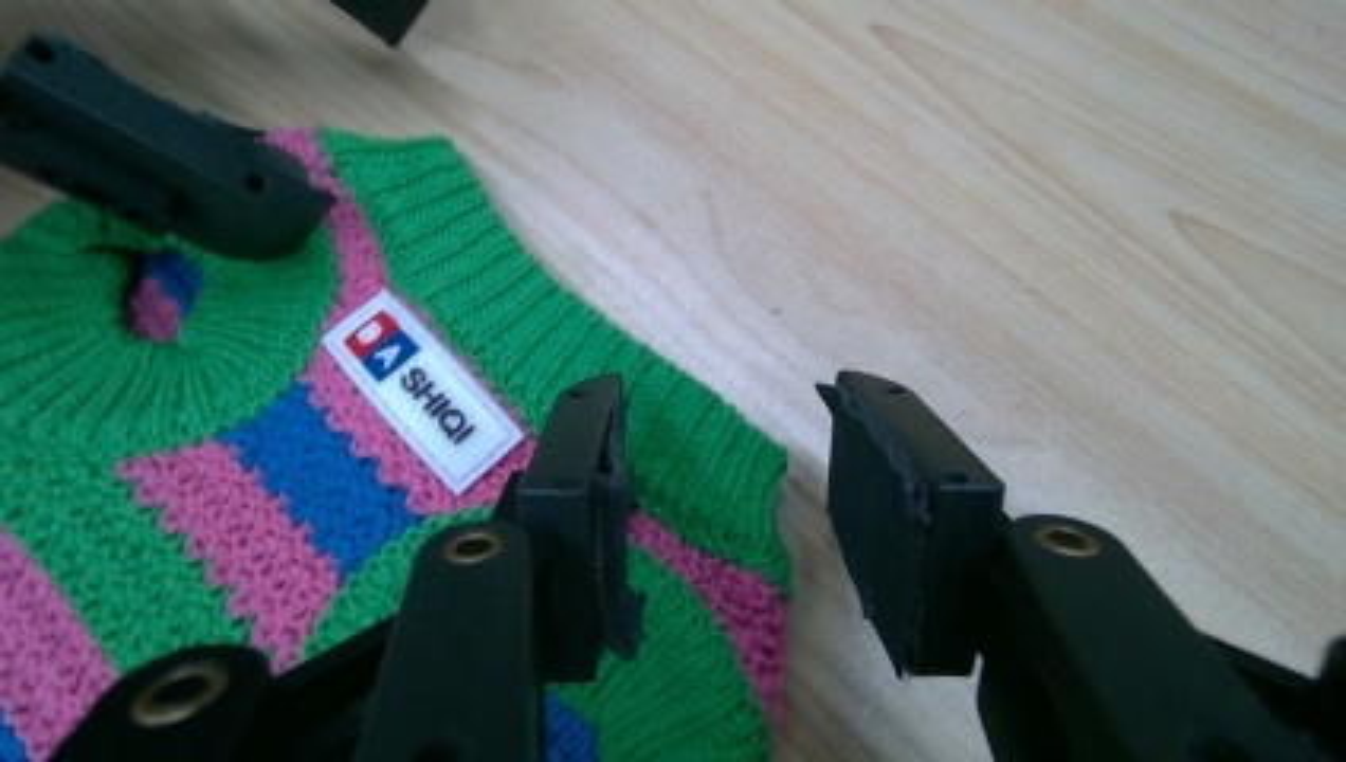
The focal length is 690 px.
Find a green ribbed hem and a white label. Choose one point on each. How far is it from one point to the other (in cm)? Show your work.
Green ribbed hem: at (541, 341), depth ≈ 11.0 cm
White label: at (426, 395), depth ≈ 10.3 cm
Offset across the image ≈ 1.8 cm
Depth offset = 11.0 − 10.3 = 0.7 cm
Total distance = √(offset across the image² + depth offset²) = √(1.8² + 0.7²) = 1.9 cm
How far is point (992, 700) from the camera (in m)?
0.07
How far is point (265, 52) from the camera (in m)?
0.16
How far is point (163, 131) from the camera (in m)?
0.09
